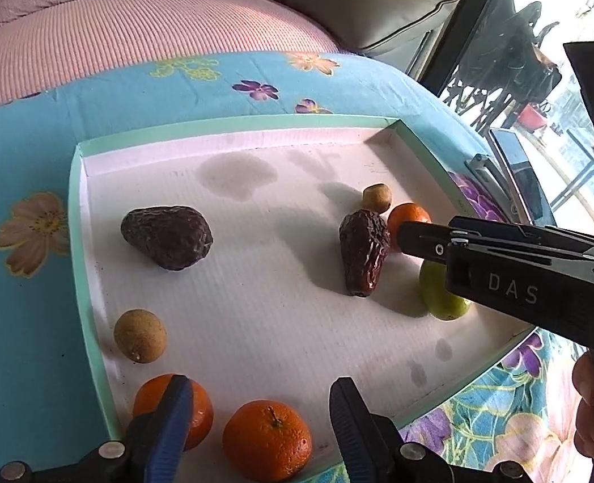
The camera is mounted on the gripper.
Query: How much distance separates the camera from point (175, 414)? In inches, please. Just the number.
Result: 3.5
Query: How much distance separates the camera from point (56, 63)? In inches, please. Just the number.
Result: 12.6
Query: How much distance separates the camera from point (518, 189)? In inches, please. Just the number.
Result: 12.6
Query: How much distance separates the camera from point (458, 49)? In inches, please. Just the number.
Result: 35.7
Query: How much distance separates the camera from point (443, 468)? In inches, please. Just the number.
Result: 2.5
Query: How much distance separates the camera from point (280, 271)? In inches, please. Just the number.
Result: 8.4
